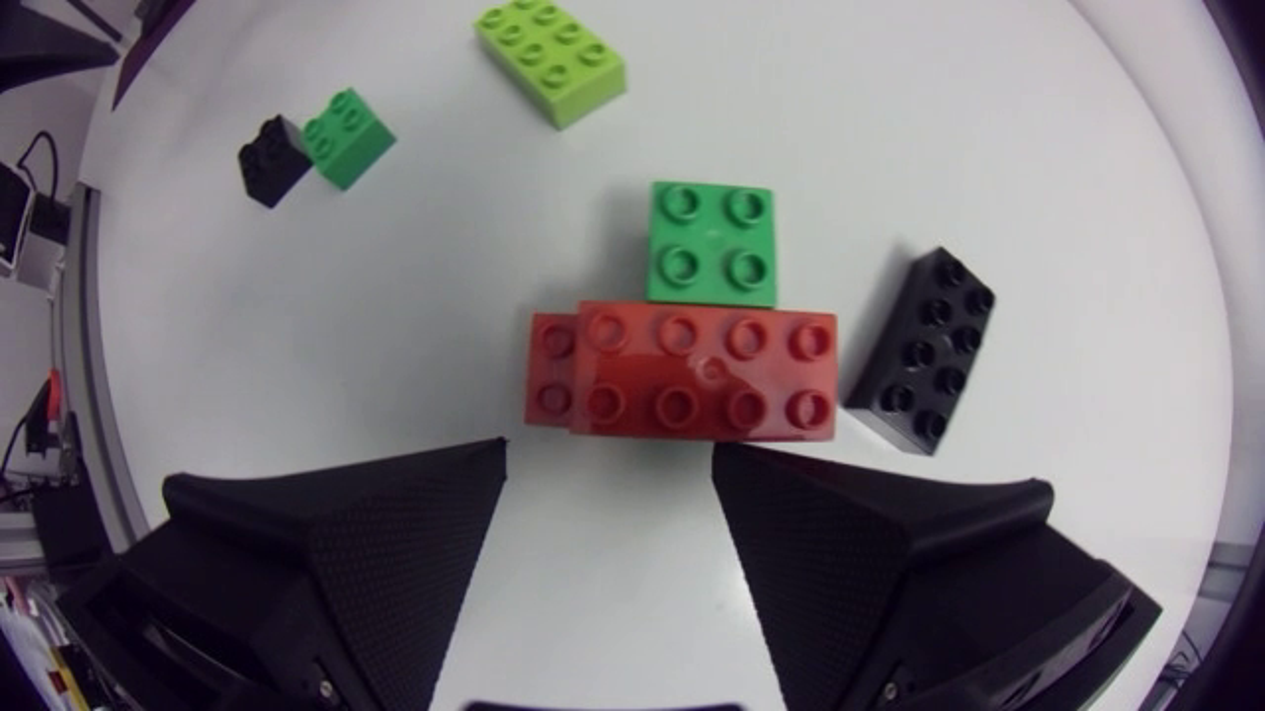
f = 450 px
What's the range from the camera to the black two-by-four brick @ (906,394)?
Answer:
11cm
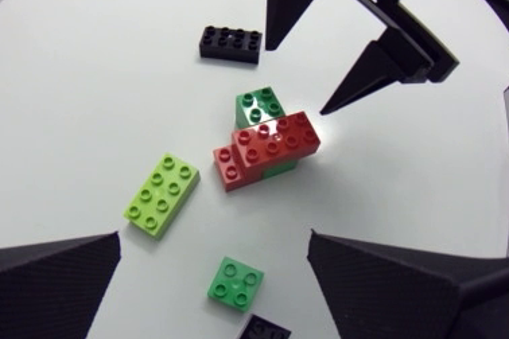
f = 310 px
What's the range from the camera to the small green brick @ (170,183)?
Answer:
23cm
